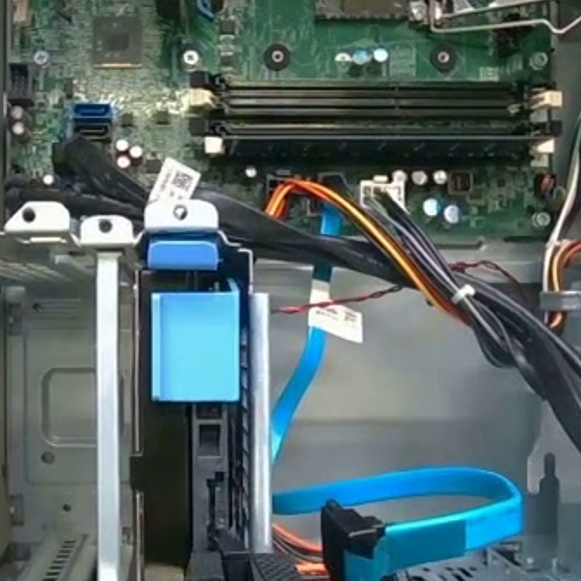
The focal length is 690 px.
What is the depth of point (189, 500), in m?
0.169
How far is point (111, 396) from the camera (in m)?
0.167
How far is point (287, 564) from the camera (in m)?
0.153
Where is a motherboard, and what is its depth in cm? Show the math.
Location: (250, 39)
Edges: (9, 64), (552, 69)
Apparent size = sqrt((552 - 9)**2 + (69 - 64)**2) = 543 px
Physical size ~ 24.2 cm
Distance = focal length * physical size / apparent size = 690 * 24.2 / 543 = 30.8 cm
